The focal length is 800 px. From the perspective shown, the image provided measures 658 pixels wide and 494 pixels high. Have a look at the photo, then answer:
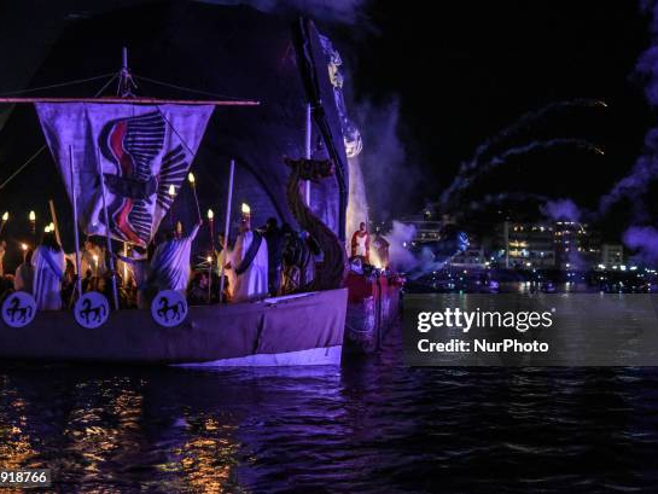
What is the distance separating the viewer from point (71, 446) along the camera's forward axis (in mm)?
11184

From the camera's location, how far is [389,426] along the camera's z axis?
12.9 m

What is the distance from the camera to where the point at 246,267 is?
19051mm

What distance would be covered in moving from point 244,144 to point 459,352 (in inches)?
592

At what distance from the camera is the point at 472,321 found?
41834 mm

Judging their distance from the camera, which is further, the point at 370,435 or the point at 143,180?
the point at 143,180

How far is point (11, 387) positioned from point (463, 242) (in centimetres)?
2553

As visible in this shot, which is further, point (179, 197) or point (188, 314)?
point (179, 197)

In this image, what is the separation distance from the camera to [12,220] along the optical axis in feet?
112

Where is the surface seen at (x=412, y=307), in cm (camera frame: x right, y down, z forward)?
(548, 397, 5260)

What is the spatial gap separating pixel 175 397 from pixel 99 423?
2459 millimetres

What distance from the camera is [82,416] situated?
13416 millimetres

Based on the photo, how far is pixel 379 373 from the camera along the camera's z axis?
64.0 ft

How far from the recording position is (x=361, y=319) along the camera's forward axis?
22.8 metres

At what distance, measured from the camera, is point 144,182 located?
20.5 metres

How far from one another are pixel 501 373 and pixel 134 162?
35.1 ft

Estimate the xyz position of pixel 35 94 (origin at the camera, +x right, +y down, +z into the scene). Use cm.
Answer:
(-1333, -691, 3648)

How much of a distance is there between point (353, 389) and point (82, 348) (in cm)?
655

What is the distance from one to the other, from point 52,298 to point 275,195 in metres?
16.1

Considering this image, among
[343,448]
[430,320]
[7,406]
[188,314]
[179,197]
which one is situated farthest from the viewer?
[430,320]

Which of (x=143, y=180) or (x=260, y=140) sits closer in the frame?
(x=143, y=180)

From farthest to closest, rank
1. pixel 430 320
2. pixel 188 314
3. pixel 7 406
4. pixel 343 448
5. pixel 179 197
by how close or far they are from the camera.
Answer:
pixel 430 320, pixel 179 197, pixel 188 314, pixel 7 406, pixel 343 448

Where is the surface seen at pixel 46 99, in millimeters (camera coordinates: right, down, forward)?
(-7194, -3751, 20447)
